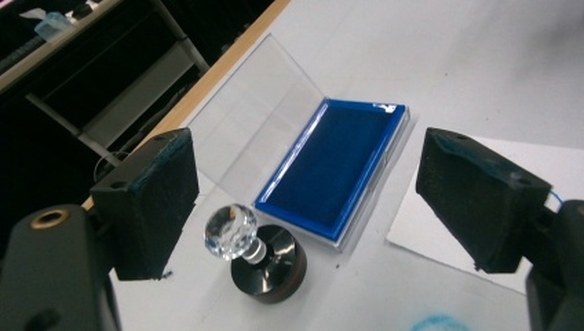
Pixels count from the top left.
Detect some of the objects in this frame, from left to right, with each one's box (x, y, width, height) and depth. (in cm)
1. blue ink pad: [255, 98, 154, 152]; 24.0 cm
2. white paper: [387, 138, 197, 156]; 20.1 cm

